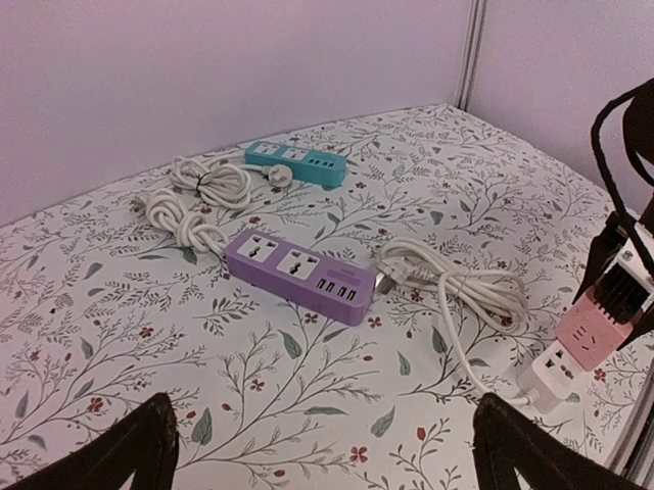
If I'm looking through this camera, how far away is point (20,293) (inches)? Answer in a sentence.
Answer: From where the picture was taken, point (20,293) is about 12.8 inches away.
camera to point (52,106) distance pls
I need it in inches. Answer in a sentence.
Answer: In this image, the depth of point (52,106) is roughly 15.2 inches.
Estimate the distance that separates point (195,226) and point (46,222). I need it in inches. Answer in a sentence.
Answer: A string stretched from point (195,226) to point (46,222) would measure 11.6 inches.
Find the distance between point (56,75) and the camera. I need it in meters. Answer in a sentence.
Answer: The camera sees point (56,75) at a depth of 0.365 meters.
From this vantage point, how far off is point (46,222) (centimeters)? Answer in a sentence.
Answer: The z-distance from the camera to point (46,222) is 43.2 centimeters.
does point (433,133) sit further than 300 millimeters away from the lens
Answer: yes
